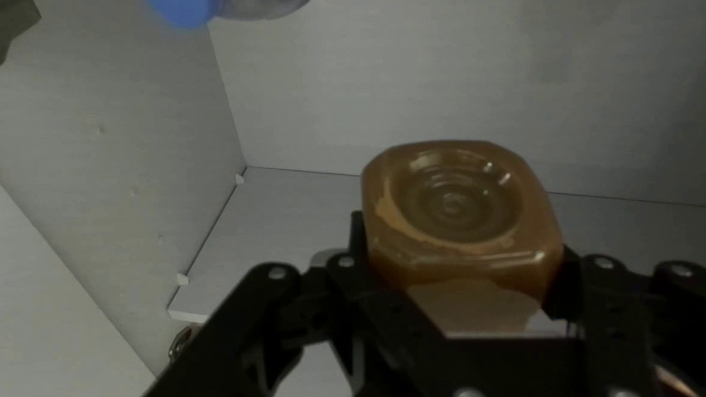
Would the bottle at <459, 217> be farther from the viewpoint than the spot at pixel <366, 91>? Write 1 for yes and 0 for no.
0
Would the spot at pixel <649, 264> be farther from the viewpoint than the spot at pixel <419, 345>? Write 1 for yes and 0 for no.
1
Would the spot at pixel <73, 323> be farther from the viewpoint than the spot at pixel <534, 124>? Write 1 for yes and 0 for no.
0
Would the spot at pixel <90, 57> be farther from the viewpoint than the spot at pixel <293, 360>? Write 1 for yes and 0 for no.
1
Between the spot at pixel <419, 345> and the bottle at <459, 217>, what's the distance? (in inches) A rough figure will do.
approximately 2 inches
